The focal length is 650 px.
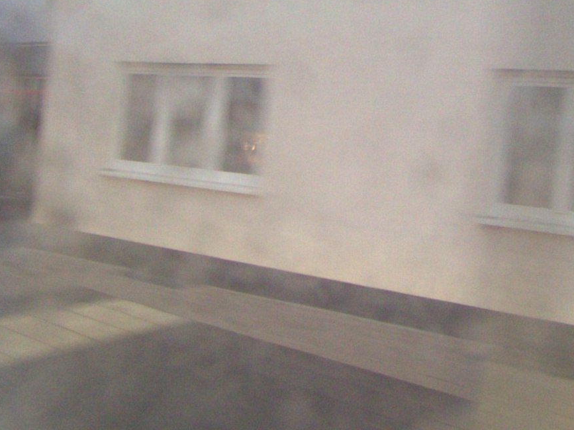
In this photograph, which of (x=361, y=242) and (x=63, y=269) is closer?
(x=361, y=242)

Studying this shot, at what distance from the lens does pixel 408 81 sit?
19.1 feet

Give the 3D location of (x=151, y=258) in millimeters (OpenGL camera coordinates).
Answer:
(-1463, -459, -7402)

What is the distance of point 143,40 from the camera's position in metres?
7.57

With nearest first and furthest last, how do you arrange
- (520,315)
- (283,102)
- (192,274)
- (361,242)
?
(520,315), (361,242), (283,102), (192,274)

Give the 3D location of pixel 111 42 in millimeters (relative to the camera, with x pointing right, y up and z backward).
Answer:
(-2023, 1946, -7845)

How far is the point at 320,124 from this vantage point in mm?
6292

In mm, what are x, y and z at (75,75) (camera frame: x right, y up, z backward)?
(-2523, 1628, -8175)

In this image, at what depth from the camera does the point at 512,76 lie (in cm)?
536

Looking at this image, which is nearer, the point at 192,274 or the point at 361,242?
the point at 361,242

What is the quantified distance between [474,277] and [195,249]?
119 inches

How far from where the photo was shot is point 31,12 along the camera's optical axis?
99.0 ft

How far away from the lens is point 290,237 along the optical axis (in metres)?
6.46

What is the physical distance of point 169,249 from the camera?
24.0 feet

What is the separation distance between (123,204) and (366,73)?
3289mm

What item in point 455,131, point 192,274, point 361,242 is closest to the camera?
point 455,131

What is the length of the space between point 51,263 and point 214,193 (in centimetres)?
219

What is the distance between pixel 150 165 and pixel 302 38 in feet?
7.68

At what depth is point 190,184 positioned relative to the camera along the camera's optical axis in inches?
281

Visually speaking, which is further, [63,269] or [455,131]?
[63,269]

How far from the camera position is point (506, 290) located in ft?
17.4

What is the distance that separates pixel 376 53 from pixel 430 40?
1.77 feet

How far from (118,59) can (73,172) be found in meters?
1.45
